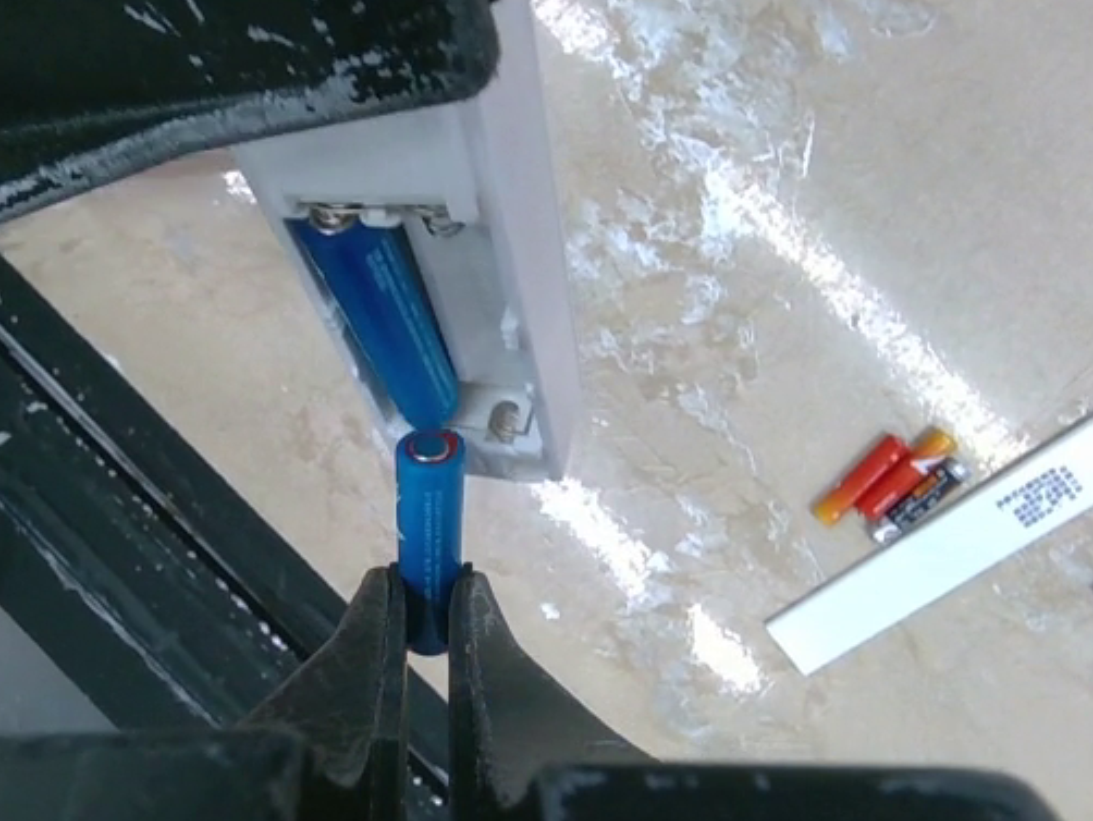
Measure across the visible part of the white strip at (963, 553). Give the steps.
Actual size ≈ 2.9 cm
Endpoints: (940, 515), (977, 576)
Apparent size = √((977 − 940)² + (576 − 515)²) = 71 px
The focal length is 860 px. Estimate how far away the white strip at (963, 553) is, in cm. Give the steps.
Distance from the camera = focal length × actual size / apparent size = 860 × 2.9 / 71 = 35.1 cm
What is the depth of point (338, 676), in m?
0.095
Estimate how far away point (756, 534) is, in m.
0.360
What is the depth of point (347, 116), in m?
0.069
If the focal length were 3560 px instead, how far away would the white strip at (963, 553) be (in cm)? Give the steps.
Distance from the camera = focal length × actual size / apparent size = 3560 × 2.9 / 71 = 145.4 cm
